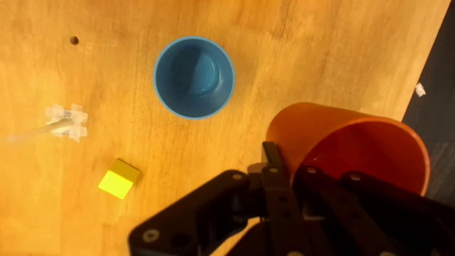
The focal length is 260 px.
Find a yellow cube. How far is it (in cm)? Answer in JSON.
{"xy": [116, 184], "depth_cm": 32.8}
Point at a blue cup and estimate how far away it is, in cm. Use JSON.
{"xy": [193, 72], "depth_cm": 32.2}
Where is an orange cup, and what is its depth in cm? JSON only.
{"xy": [338, 139], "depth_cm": 20.2}
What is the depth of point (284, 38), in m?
0.325
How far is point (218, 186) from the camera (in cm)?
11.3
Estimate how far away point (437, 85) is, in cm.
106.3
